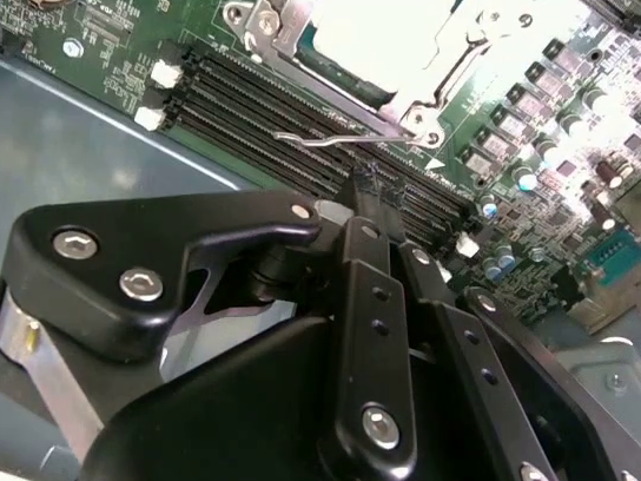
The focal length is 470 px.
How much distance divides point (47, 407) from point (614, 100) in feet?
0.696

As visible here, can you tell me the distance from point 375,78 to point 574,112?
0.276 feet

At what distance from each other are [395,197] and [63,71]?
15.1cm

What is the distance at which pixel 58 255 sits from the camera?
0.070m

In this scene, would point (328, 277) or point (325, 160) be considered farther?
point (325, 160)

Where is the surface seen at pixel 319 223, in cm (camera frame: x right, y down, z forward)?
(0.0, -0.4, 11.4)

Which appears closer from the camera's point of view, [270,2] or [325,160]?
[270,2]

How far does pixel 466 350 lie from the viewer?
87 millimetres

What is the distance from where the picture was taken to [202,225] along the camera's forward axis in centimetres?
9.1

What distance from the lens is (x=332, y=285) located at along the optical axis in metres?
0.101

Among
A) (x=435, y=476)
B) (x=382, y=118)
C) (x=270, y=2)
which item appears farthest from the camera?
(x=382, y=118)

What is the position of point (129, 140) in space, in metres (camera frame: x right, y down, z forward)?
(-0.081, -0.042, 0.198)

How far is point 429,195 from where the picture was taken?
0.212 m

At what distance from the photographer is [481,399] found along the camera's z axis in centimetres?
7.5

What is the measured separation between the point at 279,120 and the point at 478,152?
0.086m

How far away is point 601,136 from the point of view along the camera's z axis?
0.192m

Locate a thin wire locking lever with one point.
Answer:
[362,139]

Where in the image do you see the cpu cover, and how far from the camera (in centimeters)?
(433, 80), 17.9 centimeters

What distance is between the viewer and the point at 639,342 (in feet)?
0.646
